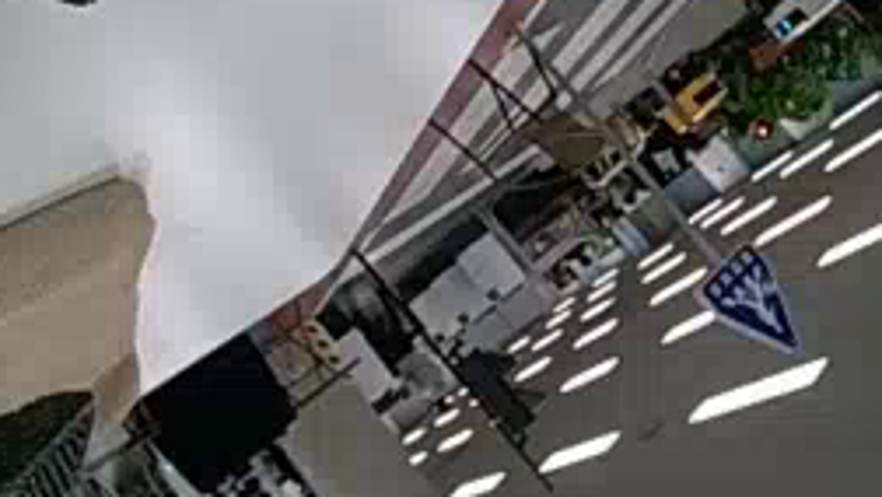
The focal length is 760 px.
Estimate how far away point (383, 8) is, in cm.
48.5
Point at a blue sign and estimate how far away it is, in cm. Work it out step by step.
Pixel: (740, 295)
Opposite edges: (719, 267), (800, 349)
Span in the image = sqrt((800 - 719)**2 + (349 - 267)**2) = 115 px
Physical span ~ 49.7 cm
Distance = focal length * physical span / span in the image = 760 * 49.7 / 115 = 328.5 cm
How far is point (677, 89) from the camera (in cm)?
853.4
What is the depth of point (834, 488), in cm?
383.2
